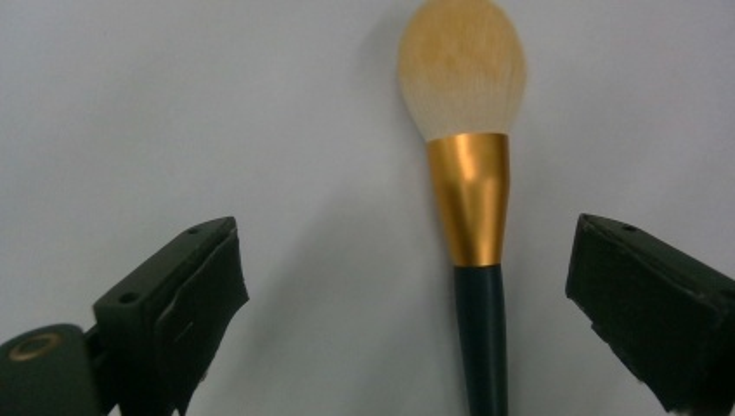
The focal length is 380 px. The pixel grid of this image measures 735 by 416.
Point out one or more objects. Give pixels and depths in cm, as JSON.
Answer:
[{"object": "brush", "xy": [468, 196], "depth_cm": 12.7}]

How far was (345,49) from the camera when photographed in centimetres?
15.0

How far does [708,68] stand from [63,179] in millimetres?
264

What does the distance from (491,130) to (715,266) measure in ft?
0.371

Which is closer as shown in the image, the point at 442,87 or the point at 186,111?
the point at 442,87

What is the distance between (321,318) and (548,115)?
12.1 cm

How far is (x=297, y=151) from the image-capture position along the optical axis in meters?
0.145

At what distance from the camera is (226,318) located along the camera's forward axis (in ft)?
0.262

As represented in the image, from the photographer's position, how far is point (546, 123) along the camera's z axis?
15.2cm

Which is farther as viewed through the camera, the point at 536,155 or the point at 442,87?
the point at 536,155

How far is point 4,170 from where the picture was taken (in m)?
0.138

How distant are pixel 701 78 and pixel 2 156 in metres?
0.280

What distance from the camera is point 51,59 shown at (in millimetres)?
142

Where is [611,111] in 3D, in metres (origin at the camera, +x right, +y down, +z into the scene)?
(0.101, -0.040, 0.155)

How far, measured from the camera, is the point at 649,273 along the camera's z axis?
70mm

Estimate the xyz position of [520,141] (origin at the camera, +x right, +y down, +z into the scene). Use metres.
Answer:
(0.061, -0.027, 0.151)

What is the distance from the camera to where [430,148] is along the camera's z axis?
13.1 centimetres

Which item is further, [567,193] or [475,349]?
[567,193]
